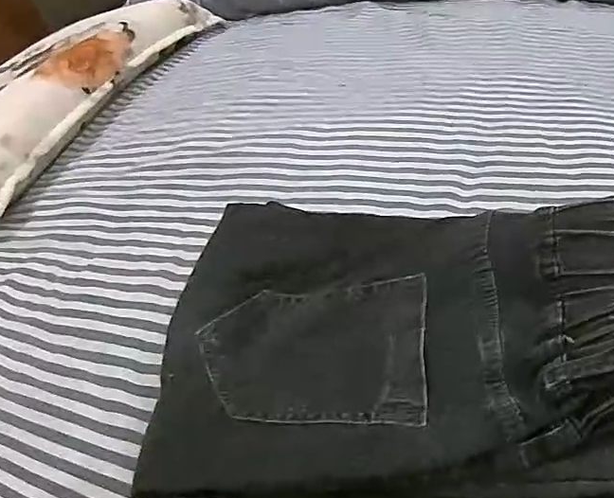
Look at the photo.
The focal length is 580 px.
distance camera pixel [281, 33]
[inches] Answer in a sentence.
The depth of pixel [281, 33] is 37.8 inches.
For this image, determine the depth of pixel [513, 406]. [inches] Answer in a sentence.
Looking through the camera, pixel [513, 406] is about 10.9 inches away.
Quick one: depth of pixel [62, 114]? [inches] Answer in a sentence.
Pixel [62, 114] has a depth from the camera of 29.3 inches.
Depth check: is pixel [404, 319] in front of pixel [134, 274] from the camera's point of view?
Yes.
